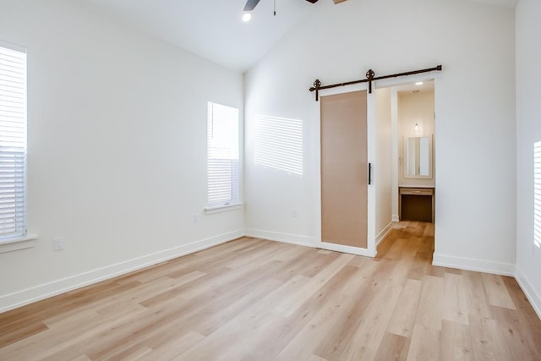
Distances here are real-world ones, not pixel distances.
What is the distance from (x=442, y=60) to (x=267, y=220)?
10.8 ft

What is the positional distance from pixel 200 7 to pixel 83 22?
4.24ft

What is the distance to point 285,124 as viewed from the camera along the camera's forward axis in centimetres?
457

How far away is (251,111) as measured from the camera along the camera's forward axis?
4.93 meters

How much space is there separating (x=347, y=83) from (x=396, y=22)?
919 millimetres

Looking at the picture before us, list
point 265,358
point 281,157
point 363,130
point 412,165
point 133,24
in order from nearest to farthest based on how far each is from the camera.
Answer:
1. point 265,358
2. point 133,24
3. point 363,130
4. point 281,157
5. point 412,165

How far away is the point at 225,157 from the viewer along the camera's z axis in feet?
15.3

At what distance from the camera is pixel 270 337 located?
1.99 meters

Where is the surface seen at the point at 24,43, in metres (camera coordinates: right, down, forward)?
(-2.16, -1.21, 2.51)

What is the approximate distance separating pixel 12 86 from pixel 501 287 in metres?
4.86

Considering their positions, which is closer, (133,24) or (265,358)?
(265,358)

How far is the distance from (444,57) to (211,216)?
372 cm

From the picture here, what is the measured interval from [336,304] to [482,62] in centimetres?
304

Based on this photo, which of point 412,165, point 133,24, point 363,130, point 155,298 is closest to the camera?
point 155,298

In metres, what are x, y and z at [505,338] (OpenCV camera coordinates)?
(1.61, 1.08, 1.95)

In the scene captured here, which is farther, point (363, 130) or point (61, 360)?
point (363, 130)

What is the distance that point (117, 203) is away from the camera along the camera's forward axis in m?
3.20

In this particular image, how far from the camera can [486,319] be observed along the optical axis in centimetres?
221

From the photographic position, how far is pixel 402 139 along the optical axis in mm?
6707

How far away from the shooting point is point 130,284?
2.94 metres

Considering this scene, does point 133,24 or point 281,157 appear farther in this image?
point 281,157

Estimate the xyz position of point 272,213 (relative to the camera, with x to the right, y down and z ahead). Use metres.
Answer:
(0.04, 0.55, 4.75)

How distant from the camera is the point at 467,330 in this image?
2049mm
